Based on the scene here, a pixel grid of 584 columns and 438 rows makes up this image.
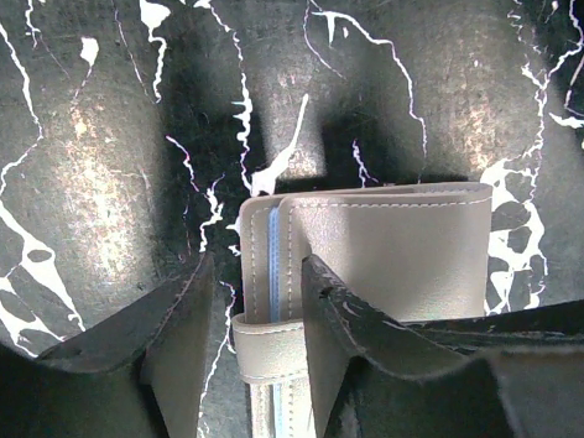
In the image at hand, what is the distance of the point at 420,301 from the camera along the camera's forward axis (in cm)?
16.3

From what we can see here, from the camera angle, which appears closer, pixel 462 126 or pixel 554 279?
pixel 462 126

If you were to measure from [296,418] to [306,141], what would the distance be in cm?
10.0

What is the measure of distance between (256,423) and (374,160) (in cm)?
10.6

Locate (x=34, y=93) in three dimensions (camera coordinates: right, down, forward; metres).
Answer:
(-0.075, -0.036, 0.133)

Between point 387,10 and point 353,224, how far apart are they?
2.59 inches

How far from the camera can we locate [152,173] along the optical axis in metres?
0.147

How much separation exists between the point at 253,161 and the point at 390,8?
62 mm

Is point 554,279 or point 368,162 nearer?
point 368,162

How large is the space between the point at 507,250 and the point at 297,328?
83 mm

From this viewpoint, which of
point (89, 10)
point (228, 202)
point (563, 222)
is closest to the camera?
point (89, 10)

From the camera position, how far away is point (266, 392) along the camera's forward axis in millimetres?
175

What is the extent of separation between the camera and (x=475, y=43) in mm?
153

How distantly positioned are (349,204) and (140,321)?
0.080 m

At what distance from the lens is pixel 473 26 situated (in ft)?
0.497

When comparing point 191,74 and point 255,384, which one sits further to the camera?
point 255,384

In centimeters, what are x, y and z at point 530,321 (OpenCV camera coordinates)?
(5.3, 2.3, 11.1)

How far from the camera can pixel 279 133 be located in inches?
5.93

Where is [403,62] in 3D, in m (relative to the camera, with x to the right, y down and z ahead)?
(0.035, -0.049, 0.151)

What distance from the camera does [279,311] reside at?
0.526 feet

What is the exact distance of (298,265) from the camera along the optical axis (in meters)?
0.155

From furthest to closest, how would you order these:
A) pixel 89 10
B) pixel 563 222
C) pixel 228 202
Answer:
pixel 563 222 → pixel 228 202 → pixel 89 10

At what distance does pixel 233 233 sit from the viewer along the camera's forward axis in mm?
158
